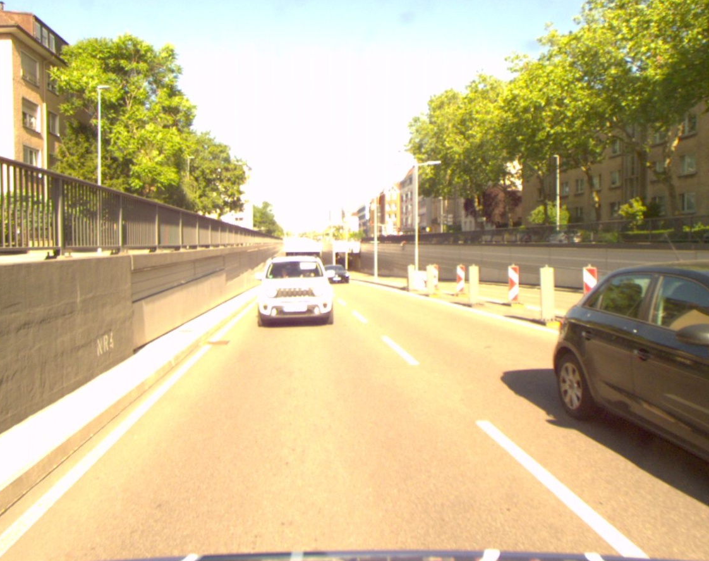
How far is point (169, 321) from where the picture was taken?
11.1m

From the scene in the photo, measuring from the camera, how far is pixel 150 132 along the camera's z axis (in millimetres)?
34909

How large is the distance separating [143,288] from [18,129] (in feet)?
92.1

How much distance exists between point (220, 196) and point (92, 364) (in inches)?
2093

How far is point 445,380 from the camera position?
796 cm

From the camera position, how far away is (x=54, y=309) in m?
5.61

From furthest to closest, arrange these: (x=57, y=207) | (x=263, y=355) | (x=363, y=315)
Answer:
(x=363, y=315), (x=263, y=355), (x=57, y=207)

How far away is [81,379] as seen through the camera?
6264 millimetres

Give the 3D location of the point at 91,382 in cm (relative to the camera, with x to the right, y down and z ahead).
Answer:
(-318, 122, 664)

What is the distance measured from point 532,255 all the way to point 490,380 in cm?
2980

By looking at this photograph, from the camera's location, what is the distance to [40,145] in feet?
111

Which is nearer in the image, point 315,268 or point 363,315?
point 315,268

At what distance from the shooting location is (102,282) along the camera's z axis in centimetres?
702

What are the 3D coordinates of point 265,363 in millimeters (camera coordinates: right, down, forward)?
(-1511, 1350, 9289)

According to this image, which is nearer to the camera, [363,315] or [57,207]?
[57,207]

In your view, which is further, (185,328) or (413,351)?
(185,328)

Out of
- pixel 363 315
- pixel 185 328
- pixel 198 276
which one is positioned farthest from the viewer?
pixel 363 315

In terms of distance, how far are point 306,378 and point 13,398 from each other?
4.10 m

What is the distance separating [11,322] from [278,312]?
27.3ft

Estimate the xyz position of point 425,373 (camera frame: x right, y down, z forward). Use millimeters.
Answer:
(952, 1321, 8443)

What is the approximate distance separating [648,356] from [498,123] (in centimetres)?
5150

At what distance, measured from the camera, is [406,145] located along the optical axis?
73329mm

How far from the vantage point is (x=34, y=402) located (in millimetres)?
5180
